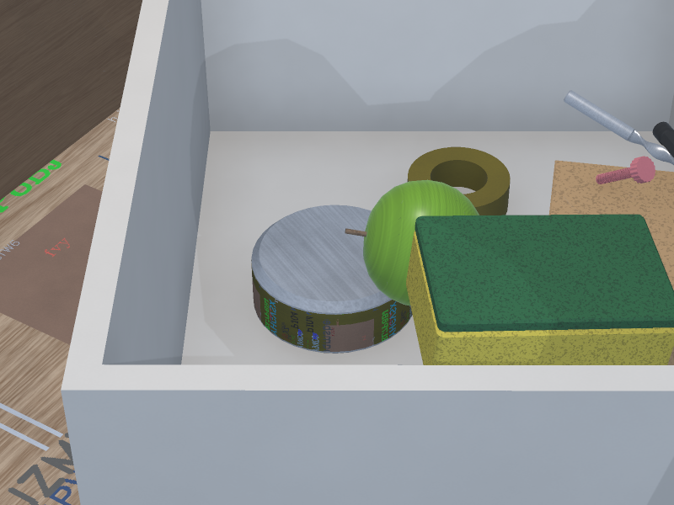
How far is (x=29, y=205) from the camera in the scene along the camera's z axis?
0.85m

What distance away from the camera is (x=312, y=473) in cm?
52.6

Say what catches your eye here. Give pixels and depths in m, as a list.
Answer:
- bolt (636,172): 0.677 m

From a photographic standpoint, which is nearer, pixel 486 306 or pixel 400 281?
pixel 486 306

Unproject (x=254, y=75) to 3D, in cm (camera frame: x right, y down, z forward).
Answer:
(-4.8, -10.4, 88.0)

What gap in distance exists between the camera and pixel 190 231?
31.28 inches

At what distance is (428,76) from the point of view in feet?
2.88

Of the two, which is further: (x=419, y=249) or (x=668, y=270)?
(x=668, y=270)

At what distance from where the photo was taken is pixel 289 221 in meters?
0.78

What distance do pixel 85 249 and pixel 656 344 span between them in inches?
13.99

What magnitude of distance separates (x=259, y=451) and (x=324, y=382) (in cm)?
3.8

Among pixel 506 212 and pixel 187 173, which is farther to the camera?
pixel 506 212

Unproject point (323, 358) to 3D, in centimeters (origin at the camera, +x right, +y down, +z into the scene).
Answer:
(-0.7, 5.3, 75.3)

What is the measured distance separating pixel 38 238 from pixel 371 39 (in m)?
0.22

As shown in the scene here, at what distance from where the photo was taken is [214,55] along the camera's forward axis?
2.859 feet

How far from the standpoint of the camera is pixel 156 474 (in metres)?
0.53

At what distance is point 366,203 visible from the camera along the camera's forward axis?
85.0 centimetres

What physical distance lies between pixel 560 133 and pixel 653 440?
0.41 meters
